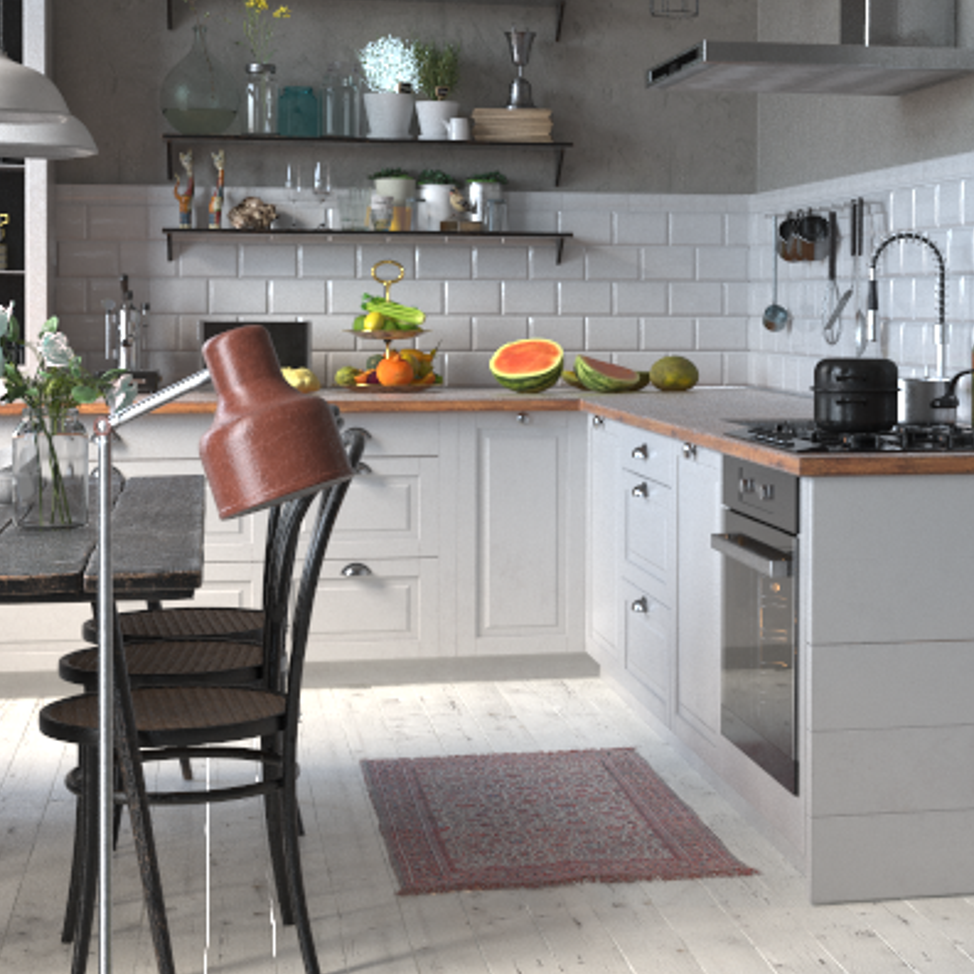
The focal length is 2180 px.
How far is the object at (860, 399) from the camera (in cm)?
438.6
